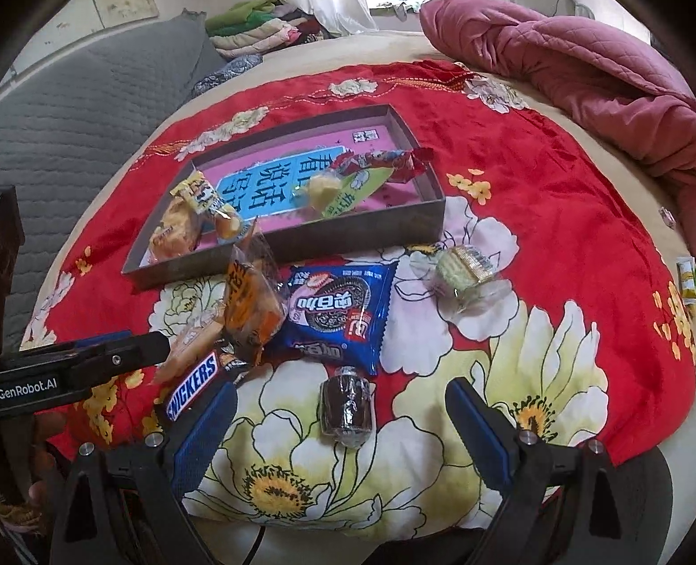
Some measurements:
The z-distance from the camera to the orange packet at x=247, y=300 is 0.157 meters.
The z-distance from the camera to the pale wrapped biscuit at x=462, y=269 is 0.156 meters.
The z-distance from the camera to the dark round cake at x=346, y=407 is 0.122 meters.
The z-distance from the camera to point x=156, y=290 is 0.219 meters.
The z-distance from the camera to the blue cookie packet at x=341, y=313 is 0.156 meters.
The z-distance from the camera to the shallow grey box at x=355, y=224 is 0.186 meters.
